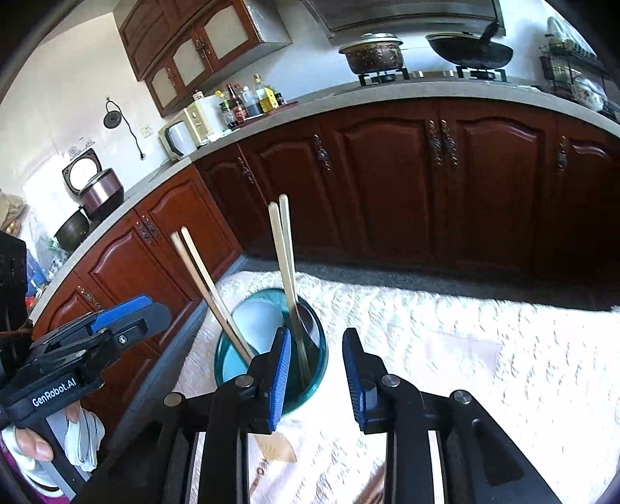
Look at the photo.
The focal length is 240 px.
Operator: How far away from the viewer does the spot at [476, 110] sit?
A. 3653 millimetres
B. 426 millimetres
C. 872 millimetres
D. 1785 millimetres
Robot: B. 426 millimetres
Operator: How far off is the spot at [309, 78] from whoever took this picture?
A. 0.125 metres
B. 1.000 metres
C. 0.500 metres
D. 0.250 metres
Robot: B. 1.000 metres
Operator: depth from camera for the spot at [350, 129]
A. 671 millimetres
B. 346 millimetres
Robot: A. 671 millimetres
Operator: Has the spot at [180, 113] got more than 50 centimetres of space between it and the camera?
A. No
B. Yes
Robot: B. Yes
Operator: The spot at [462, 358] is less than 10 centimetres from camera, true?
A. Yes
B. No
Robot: B. No
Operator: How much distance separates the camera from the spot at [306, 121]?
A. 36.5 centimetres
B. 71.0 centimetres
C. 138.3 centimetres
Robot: B. 71.0 centimetres
